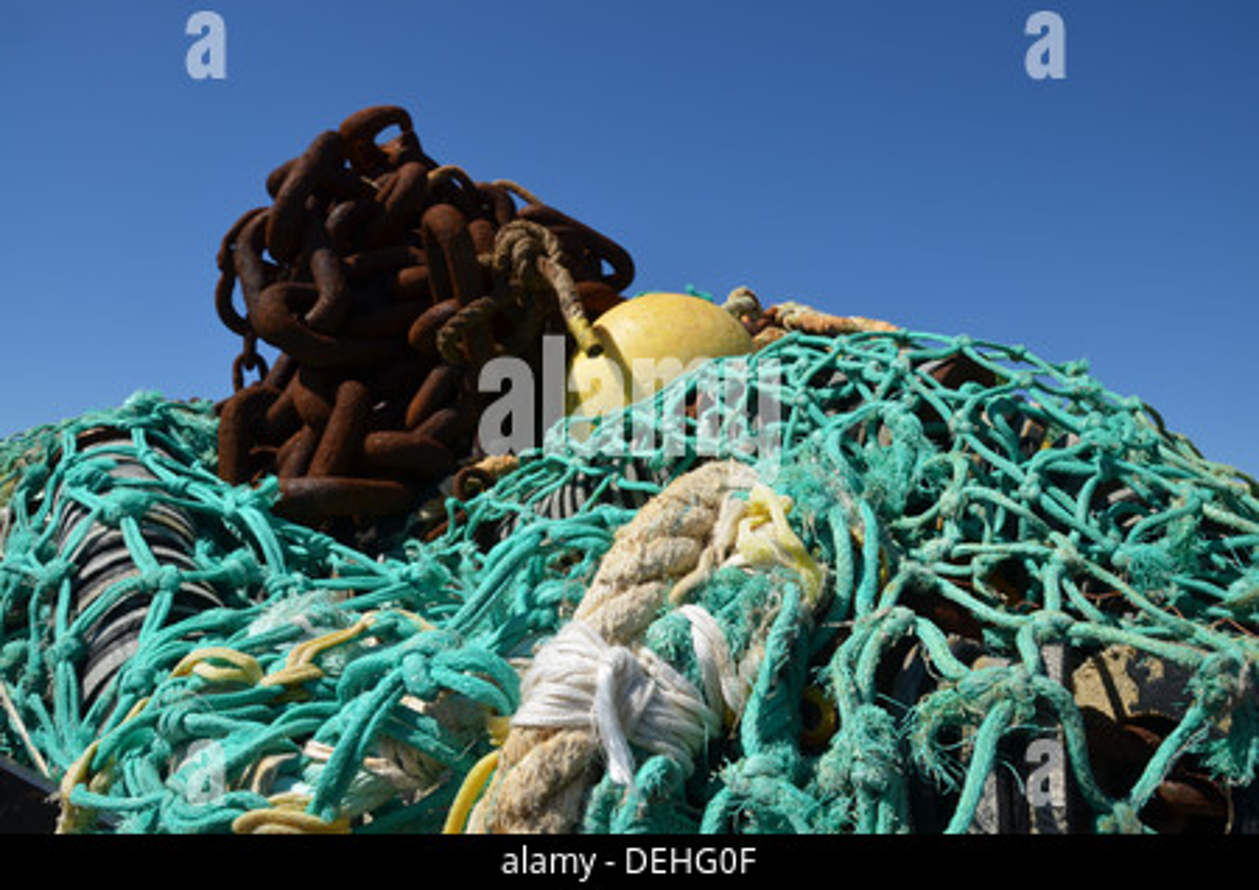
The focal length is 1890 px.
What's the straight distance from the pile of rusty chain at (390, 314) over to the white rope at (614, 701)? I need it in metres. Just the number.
1.23
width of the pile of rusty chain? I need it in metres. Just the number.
0.59
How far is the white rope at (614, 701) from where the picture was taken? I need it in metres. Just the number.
1.73
